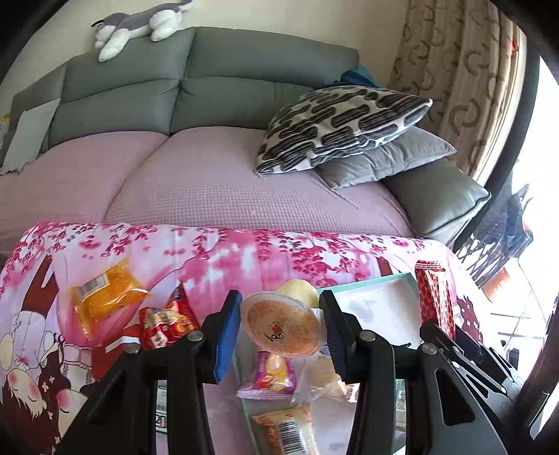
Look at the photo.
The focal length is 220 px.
From the lens, pixel x=149, y=246 is about 28.4 cm away.
The depth gap between pixel x=448, y=203 and the farther pixel x=170, y=112 is 24.8 cm.
From the lens, pixel x=321, y=144 is about 42.2 cm away.
From where the picture was taken, pixel x=411, y=341 is about 24.9 cm away.
Pixel x=358, y=211 appears at a camera distance of 45.2 cm.
